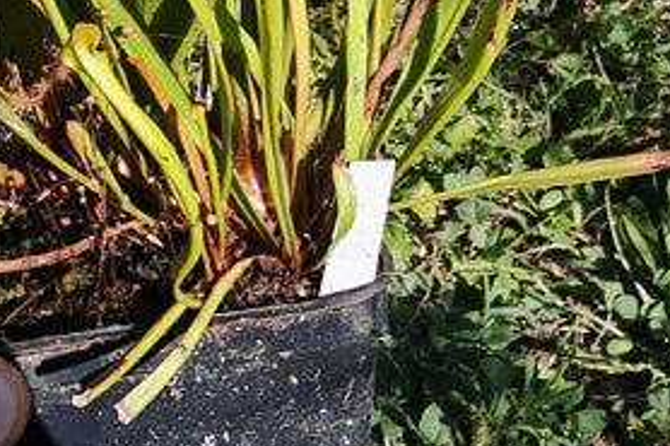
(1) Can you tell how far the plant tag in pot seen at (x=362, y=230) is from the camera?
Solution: 399 millimeters
